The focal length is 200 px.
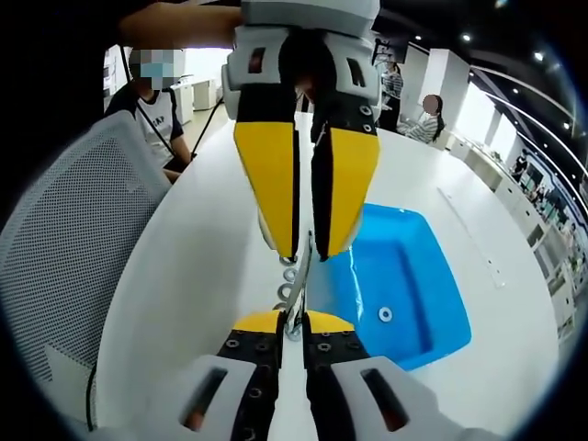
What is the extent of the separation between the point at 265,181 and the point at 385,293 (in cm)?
18.3

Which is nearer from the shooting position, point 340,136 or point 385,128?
point 340,136

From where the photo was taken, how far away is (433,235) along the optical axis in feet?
0.597

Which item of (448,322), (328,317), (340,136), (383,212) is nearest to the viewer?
(340,136)

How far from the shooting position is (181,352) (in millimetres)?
118

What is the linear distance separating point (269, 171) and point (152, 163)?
284 millimetres

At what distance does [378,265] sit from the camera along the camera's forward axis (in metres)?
0.209

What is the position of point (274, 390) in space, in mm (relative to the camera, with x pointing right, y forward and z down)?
(-7, 47, 55)

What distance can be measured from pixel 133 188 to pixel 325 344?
0.977 ft

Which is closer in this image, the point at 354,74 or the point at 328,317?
the point at 354,74

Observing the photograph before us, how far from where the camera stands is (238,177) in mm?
300

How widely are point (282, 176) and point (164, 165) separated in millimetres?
887

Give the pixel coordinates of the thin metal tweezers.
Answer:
[295, 322]

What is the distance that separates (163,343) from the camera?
0.387 ft

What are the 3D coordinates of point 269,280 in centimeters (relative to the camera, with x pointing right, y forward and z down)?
(-2.5, 18.3, 5.5)

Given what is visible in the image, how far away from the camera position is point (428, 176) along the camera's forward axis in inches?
17.11

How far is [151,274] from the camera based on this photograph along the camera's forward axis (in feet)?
0.530

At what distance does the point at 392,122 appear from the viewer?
77.17 inches
